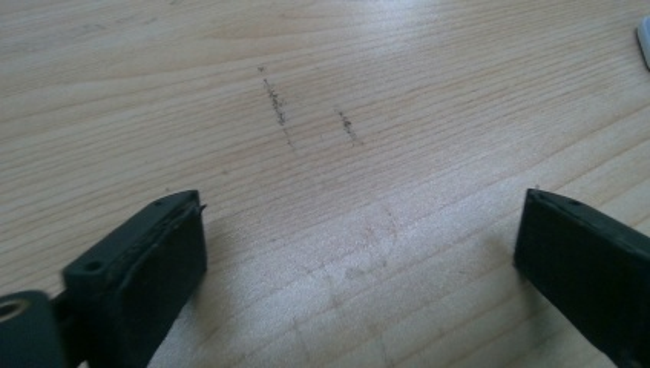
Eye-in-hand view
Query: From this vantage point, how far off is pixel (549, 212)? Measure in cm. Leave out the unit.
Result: 7.5
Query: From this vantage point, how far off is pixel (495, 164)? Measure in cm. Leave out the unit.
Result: 11.2
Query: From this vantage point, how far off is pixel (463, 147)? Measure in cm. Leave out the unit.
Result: 11.6
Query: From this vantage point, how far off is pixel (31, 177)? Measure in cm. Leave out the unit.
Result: 11.3
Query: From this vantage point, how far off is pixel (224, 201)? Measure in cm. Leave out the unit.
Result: 10.8
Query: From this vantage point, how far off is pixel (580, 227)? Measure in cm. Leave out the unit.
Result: 6.8
